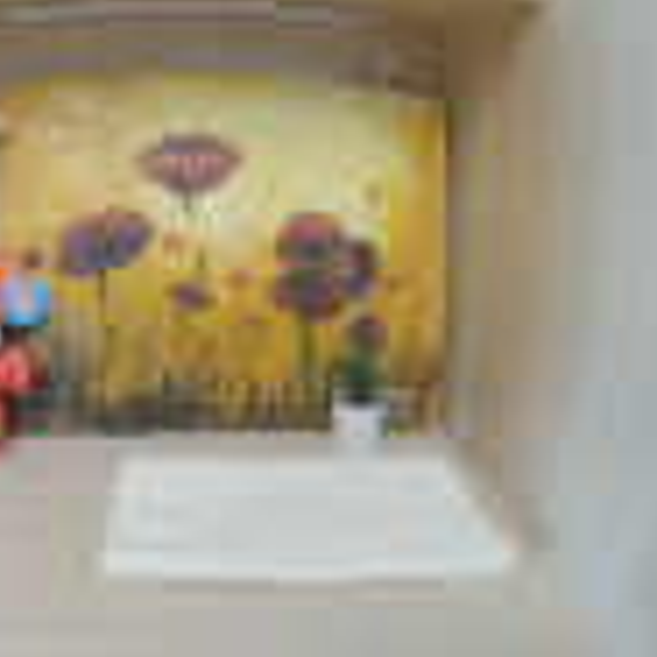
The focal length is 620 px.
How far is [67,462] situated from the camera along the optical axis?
22.27 inches

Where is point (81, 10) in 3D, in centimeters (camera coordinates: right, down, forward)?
(-23.3, -36.9, 57.7)

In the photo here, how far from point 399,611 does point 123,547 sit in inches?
8.65

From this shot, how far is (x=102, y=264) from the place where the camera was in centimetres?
61.0

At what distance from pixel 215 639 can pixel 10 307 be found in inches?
15.22

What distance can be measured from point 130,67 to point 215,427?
0.419m

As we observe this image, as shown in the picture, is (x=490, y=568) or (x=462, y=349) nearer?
(x=490, y=568)

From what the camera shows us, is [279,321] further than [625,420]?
Yes

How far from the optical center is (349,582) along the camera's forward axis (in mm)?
443

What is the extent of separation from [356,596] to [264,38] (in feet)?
1.930

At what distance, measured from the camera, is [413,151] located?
68.1 centimetres

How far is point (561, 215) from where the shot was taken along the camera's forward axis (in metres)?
0.508

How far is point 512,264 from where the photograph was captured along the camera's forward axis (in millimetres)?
592

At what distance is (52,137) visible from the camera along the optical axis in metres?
0.586

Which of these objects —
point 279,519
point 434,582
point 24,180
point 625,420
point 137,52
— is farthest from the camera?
point 137,52

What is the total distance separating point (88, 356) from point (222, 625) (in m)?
0.344

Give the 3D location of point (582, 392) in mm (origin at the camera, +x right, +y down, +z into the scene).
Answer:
(214, 39, 483)

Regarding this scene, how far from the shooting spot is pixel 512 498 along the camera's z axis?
58.0cm

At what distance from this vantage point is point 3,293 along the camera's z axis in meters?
0.555

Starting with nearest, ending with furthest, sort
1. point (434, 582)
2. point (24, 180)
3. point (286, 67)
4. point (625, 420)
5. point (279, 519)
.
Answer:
point (625, 420) → point (434, 582) → point (279, 519) → point (24, 180) → point (286, 67)

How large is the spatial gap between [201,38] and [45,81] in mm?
177

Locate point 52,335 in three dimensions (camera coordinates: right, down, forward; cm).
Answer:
(-28.3, -0.1, 60.2)

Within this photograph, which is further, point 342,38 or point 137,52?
point 342,38
